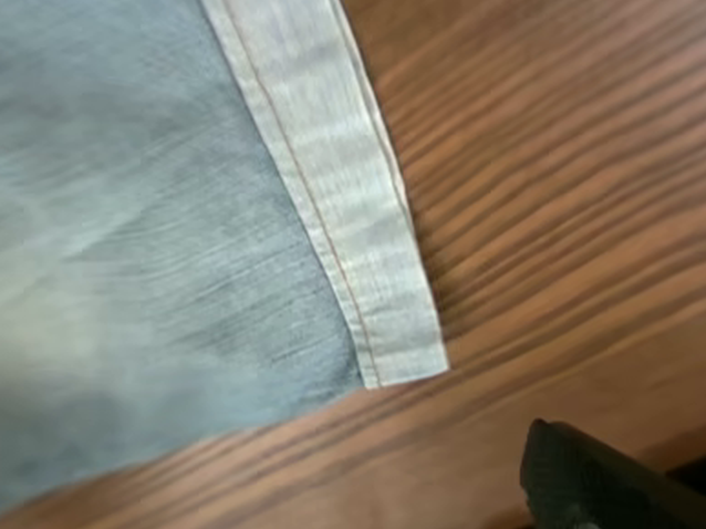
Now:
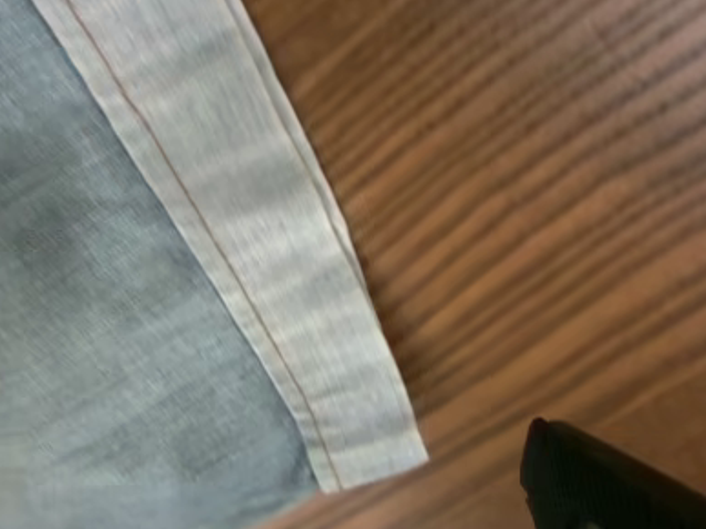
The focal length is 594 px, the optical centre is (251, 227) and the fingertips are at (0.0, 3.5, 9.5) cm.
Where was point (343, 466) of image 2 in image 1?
[383, 367]
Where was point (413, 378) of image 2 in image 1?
[443, 309]
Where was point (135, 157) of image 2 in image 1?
[259, 123]
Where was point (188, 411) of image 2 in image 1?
[273, 314]
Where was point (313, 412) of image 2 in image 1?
[365, 324]
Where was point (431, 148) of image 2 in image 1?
[473, 133]
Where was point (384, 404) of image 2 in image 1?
[418, 322]
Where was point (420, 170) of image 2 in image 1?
[463, 149]
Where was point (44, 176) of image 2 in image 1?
[195, 131]
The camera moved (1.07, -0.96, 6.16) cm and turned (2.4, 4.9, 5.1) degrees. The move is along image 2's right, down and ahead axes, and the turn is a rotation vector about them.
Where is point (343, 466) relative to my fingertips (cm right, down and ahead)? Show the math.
Match in image 1: (383, 367)
Lens distortion: small
Corrected for the turn = (383, 367) rotated by (-2.4, -4.9, -5.1) degrees = (345, 381)
Parallax in y = 381 - 466 = -85 px
Pixels from centre = 381 - 227 = 154 px
Depth = (focal length * move down - pixels from centre * move ahead) / parallax = (594 * (-0.96) - 154 * 6.16) / (-85) = (-570.24 - 948.64) / (-85) = -1518.88 / (-85) = 17.9 cm
Right of the camera = (x - centre x) * depth / focal length = (343 - 251) * 17.9 / 594 = 2.8 cm
Down from the camera = (y - centre y) * depth / focal length = (466 - 227) * 17.9 / 594 = 7.2 cm
Offset = (right, down, depth) - fingertips = (2.8, 7.2, 17.9) - (0.0, 3.5, 9.5) = (2.8, 3.7, 8.4) cm
Between the fingers? no
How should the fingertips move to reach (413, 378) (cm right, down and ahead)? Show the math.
Match in image 1: (443, 309)
Lens distortion: small
Corrected for the turn = (443, 309) rotated by (-2.4, -4.9, -5.1) degrees = (397, 317)
Parallax in y = 317 - 378 = -61 px
Pixels from centre = 317 - 227 = 90 px
Depth = (focal length * move down - pixels from centre * move ahead) / parallax = (594 * (-0.96) - 90 * 6.16) / (-61) = (-570.24 - 554.4) / (-61) = -1124.64 / (-61) = 18.4 cm
Right of the camera = (x - centre x) * depth / focal length = (413 - 251) * 18.4 / 594 = 5.0 cm
Down from the camera = (y - centre y) * depth / focal length = (378 - 227) * 18.4 / 594 = 4.7 cm
Offset = (right, down, depth) - fingertips = (5.0, 4.7, 18.4) - (0.0, 3.5, 9.5) = (5.0, 1.2, 8.9) cm
Between the fingers? no
